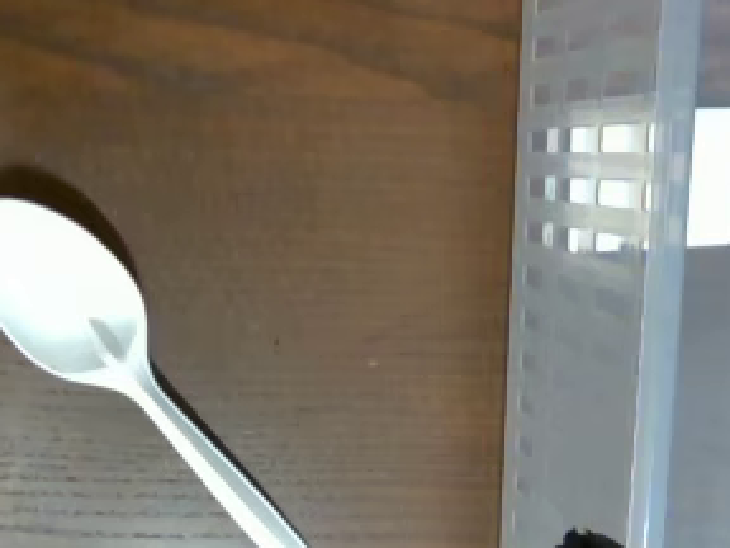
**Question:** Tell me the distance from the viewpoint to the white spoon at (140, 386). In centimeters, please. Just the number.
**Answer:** 24.0

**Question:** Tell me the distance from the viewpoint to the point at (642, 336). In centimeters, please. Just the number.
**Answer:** 20.3

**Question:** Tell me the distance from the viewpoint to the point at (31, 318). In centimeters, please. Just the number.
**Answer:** 22.3

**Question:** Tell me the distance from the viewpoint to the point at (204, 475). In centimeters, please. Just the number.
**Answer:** 25.4

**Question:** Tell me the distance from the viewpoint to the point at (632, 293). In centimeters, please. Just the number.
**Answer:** 21.3

